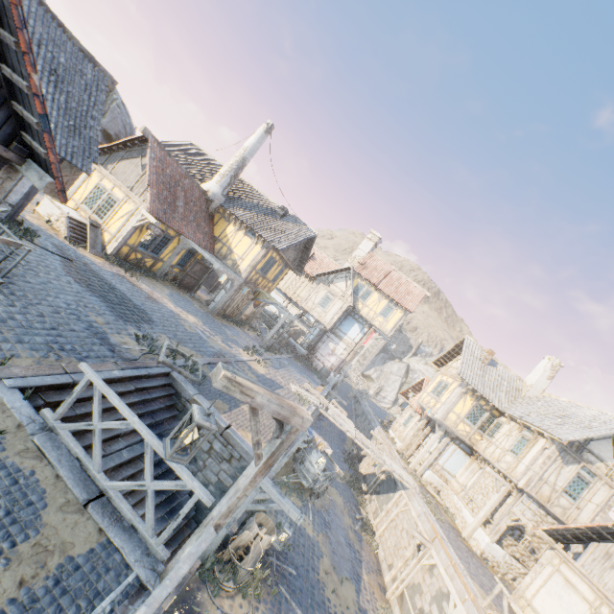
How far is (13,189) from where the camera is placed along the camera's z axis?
966cm

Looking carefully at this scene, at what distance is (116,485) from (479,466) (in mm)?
21473

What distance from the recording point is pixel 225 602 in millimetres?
8148

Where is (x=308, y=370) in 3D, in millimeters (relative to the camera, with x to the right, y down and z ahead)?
(127, 5634, 27109)

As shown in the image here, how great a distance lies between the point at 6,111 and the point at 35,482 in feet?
16.7

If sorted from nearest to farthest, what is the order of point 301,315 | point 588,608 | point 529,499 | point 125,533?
point 125,533 < point 588,608 < point 529,499 < point 301,315

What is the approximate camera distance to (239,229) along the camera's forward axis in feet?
67.1

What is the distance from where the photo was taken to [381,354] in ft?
217

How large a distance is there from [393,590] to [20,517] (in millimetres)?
15280

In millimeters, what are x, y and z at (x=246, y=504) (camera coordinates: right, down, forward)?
(-1684, 5449, 8484)

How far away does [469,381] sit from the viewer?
1991cm

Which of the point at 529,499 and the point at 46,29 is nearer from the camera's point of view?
the point at 46,29

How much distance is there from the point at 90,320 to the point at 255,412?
734 cm

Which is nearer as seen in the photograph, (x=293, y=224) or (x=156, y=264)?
(x=156, y=264)

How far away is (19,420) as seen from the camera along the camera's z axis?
468cm

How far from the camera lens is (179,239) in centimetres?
1744

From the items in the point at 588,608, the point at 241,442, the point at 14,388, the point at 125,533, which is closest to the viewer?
the point at 125,533

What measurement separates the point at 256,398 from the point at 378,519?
60.6 feet

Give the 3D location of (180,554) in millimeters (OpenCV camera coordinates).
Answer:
(-1690, 3323, 4113)

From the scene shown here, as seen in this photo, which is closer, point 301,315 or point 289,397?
point 289,397

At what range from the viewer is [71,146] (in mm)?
9555

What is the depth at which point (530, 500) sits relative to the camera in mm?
15672

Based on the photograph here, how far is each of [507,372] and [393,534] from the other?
1355 centimetres
